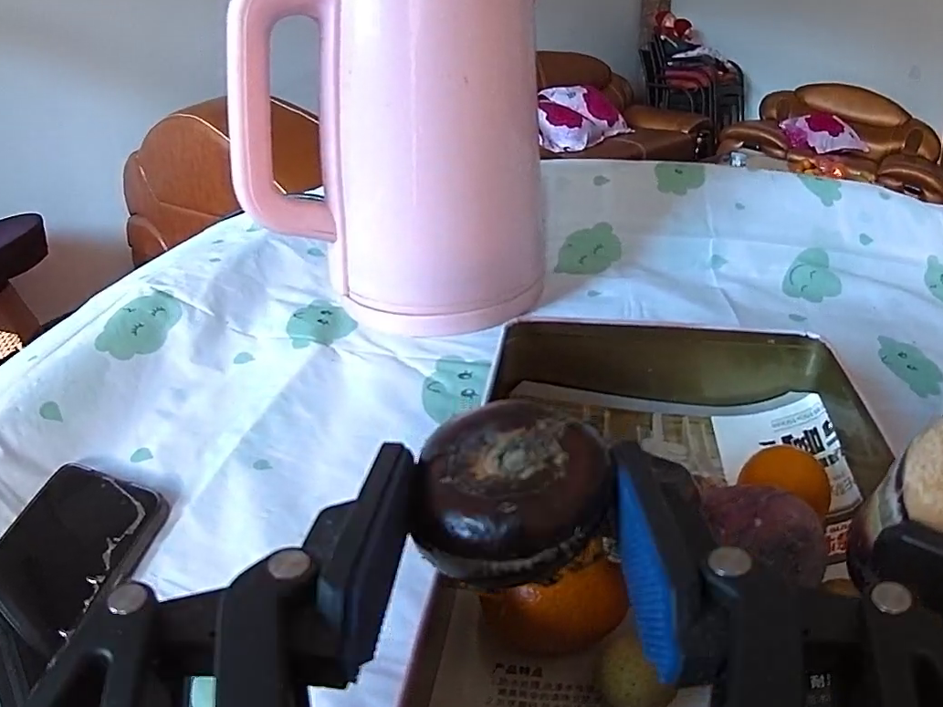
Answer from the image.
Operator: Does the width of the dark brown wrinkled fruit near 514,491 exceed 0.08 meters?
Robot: nope
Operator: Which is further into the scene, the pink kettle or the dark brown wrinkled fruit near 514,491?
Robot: the pink kettle
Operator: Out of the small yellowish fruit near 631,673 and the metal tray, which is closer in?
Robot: the small yellowish fruit
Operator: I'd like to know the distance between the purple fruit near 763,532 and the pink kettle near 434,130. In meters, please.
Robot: 0.246 meters
